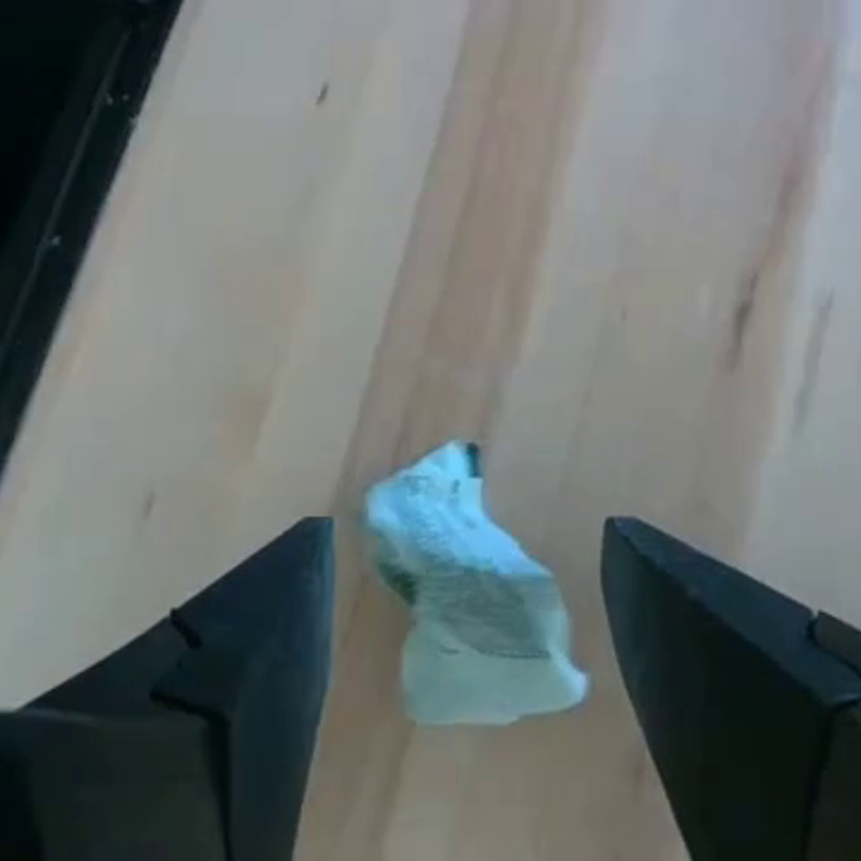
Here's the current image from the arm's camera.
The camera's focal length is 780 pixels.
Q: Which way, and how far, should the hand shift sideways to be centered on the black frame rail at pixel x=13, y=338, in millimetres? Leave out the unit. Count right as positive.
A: -97
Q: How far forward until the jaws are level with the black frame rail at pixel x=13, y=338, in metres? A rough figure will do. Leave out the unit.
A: 0.07
